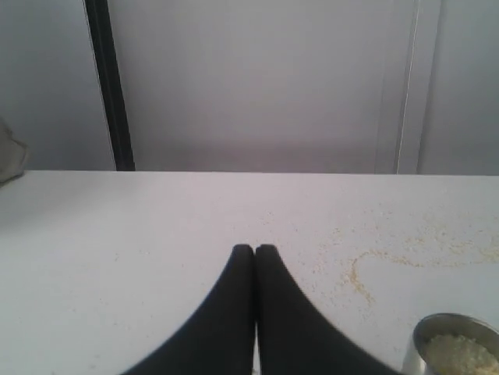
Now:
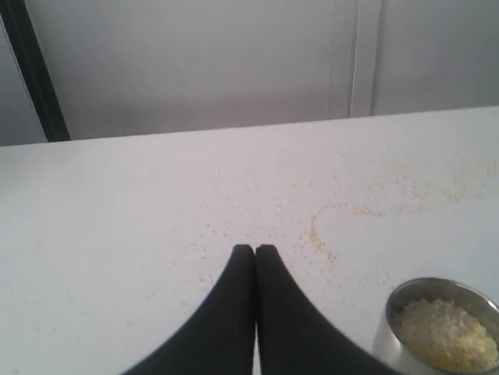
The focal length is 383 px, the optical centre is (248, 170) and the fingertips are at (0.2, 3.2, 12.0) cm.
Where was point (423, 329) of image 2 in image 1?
[445, 356]
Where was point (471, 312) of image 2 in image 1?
[489, 350]
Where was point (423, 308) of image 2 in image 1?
[447, 342]
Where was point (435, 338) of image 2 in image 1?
[455, 365]
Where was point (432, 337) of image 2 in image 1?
[452, 363]
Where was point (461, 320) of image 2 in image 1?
[480, 355]
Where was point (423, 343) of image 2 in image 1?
[444, 367]
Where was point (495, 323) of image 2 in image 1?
out of view
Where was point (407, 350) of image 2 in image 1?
[429, 369]
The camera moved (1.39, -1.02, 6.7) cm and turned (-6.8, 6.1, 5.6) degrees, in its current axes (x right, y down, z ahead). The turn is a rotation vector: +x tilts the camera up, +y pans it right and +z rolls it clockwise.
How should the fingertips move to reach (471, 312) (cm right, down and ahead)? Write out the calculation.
In image 1: (489, 350)
Lens distortion: small
Without the rotation = (489, 350) rotated by (6.8, -6.1, -5.6) degrees = (439, 269)
Disparity in y = 269 - 312 = -43 px
Pixels from centre = 269 - 170 = 99 px
Depth = (focal length · move down - pixels from centre · move ahead) / disparity = (383 · (-1.02) - 99 · 6.7) / (-43) = (-390.66 - 663.3) / (-43) = -1053.96 / (-43) = 24.5 cm
Right of the camera ≈ 14.1 cm
Down from the camera ≈ 8.9 cm
Offset = (right, down, depth) - fingertips = (14.1, 8.9, 24.5) - (0.2, 3.2, 12.0) = (13.9, 5.7, 12.5) cm
Between the fingers? no
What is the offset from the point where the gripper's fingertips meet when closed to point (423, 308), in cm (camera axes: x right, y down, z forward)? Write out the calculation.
In image 1: (447, 342)
Lens distortion: small
Without the rotation = (447, 342) rotated by (6.8, -6.1, -5.6) degrees = (403, 267)
Disparity in y = 267 - 308 = -41 px
Pixels from centre = 267 - 170 = 97 px
Depth = (focal length · move down - pixels from centre · move ahead) / disparity = (383 · (-1.02) - 97 · 6.7) / (-41) = (-390.66 - 649.9) / (-41) = -1040.56 / (-41) = 25.4 cm
Right of the camera ≈ 11.5 cm
Down from the camera ≈ 9.0 cm
Offset = (right, down, depth) - fingertips = (11.5, 9.0, 25.4) - (0.2, 3.2, 12.0) = (11.3, 5.8, 13.4) cm
Between the fingers? no
